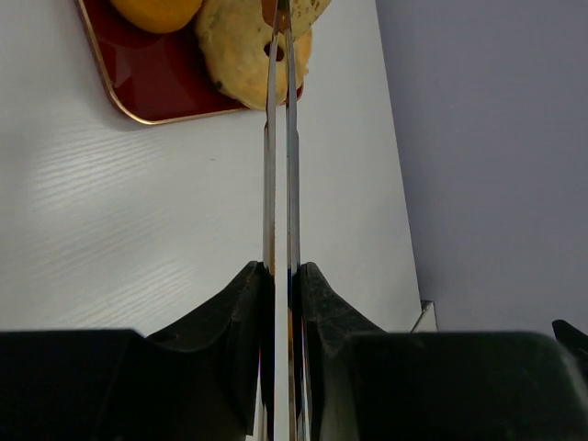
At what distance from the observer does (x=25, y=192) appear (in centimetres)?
22.0

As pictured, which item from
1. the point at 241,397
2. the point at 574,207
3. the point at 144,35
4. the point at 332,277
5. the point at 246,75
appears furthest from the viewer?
the point at 574,207

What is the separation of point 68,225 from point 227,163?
6.04 inches

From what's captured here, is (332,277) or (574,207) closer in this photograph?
(332,277)

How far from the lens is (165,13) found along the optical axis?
0.854 feet

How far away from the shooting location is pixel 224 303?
94 mm

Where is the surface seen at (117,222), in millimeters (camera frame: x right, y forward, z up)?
(-134, 266, 2)

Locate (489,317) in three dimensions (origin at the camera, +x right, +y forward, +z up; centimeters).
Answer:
(41.9, 77.5, -19.9)

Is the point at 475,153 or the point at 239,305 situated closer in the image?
the point at 239,305

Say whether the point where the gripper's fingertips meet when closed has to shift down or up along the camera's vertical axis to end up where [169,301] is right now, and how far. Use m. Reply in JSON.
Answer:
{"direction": "down", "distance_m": 0.048}

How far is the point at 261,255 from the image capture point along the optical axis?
15.37 inches

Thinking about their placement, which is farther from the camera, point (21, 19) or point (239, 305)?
point (21, 19)

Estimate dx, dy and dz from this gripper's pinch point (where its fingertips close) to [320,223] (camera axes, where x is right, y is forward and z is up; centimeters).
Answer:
(3.7, 33.0, 1.9)

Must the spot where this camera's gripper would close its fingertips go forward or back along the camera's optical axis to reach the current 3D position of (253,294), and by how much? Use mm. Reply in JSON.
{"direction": "back", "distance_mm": 47}

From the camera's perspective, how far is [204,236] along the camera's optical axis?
1.081ft

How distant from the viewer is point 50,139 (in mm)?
231

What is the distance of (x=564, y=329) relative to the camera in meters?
0.430

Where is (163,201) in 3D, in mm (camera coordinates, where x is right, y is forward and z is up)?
(-110, 297, 20)

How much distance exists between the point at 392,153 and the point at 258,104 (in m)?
0.406

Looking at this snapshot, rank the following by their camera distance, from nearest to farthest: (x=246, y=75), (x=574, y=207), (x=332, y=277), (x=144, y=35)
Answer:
(x=144, y=35) → (x=246, y=75) → (x=332, y=277) → (x=574, y=207)

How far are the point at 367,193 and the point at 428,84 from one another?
26.2 centimetres

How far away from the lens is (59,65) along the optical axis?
0.235 metres

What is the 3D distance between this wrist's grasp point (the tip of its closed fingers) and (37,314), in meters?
0.181

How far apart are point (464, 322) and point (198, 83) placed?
2.511 feet

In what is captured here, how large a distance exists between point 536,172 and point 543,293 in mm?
245

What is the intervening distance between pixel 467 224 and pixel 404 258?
0.147 m

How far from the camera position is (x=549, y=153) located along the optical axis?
610 mm
